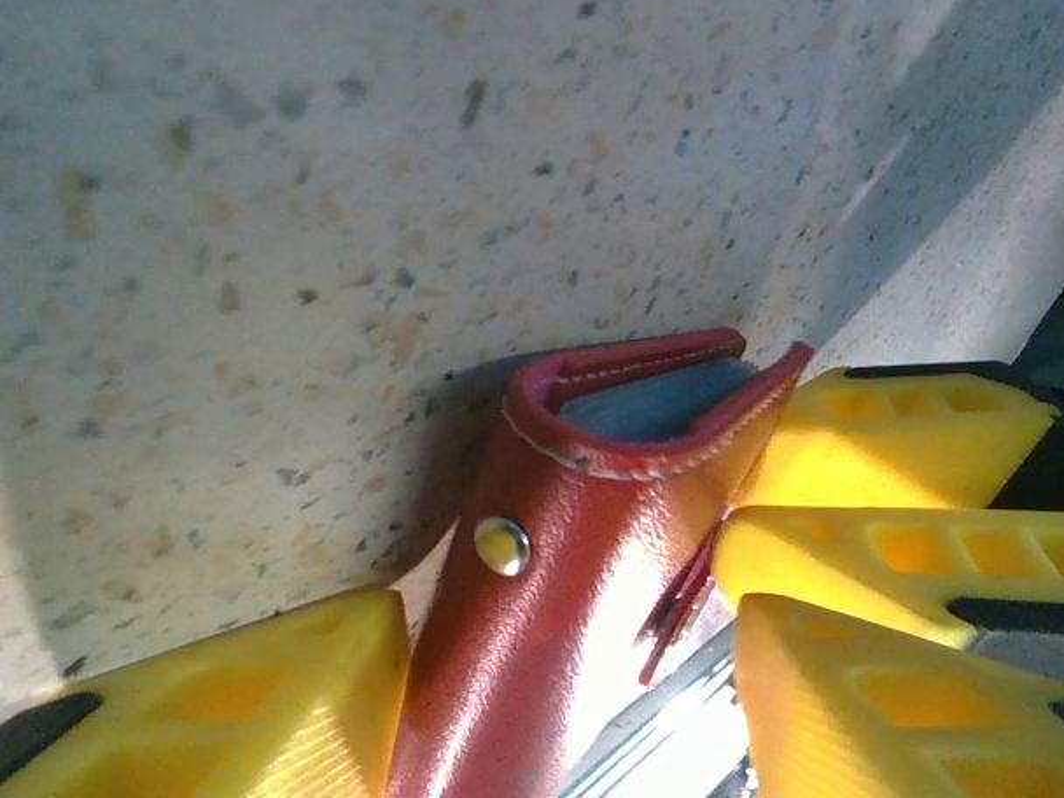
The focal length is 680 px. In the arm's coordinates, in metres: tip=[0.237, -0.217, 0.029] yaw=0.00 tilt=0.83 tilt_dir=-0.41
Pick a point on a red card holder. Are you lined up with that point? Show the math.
Red card holder: pixel (531, 657)
Where the gripper would land if lowered straight down: (569, 627)
Gap right in the picture ≈ -0.009 m
Gap up in the picture ≈ 0.008 m (measured in the arm's xy plane; from this camera angle, the point appears below the landing spot)
Picture right, in the arm's axes = (cos(yaw), sin(yaw)) = (cos(0.00), sin(0.00)) = (1.000, 0.000)
Picture up, in the arm's axes = (-sin(yaw), cos(yaw)) = (0.000, 1.000)
Move = gap right * picture right + gap up * picture up = -0.009 * (1.000, 0.000) + 0.008 * (0.000, 1.000) = (-0.009, 0.008) m
New position = tip + move = (0.237, -0.217) + (-0.009, 0.008) = (0.228, -0.209) m
Length of the move = sqrt((-0.009)^2 + 0.008^2) = 0.012 m
Lined up (within 0.02 m)? 0.012 < 0.02, so yes
